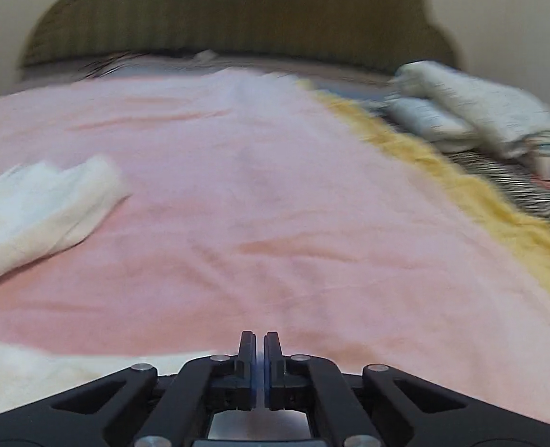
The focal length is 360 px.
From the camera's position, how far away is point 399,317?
19.6 centimetres

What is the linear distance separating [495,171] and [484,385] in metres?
0.605

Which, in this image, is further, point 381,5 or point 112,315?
point 381,5

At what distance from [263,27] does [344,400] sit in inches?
62.84

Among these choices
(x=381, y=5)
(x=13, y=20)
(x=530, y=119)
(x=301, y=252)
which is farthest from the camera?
(x=381, y=5)

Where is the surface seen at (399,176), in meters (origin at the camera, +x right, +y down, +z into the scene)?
(0.142, -0.055, 0.390)

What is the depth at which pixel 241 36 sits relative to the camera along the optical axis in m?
1.383

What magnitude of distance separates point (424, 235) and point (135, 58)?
1.313 meters

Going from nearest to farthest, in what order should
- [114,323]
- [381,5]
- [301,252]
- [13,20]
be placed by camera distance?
[114,323] → [301,252] → [13,20] → [381,5]

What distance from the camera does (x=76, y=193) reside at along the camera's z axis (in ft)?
0.740

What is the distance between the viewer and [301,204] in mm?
293

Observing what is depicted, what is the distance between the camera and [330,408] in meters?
0.067

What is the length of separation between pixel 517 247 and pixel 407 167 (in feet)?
0.564

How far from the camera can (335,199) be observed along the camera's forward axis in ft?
1.009

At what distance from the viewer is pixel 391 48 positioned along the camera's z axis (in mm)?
1621

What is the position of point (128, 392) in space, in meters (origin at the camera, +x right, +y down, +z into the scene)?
(-0.034, 0.038, 0.070)

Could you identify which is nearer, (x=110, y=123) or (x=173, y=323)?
(x=173, y=323)

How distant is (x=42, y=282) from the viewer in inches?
7.08

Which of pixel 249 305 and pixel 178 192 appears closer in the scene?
pixel 249 305

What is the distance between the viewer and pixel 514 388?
0.159 metres

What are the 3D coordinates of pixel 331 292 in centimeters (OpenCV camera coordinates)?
(3.4, 4.0, 20.8)

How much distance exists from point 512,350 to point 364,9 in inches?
67.87

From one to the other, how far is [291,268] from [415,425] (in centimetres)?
16.6
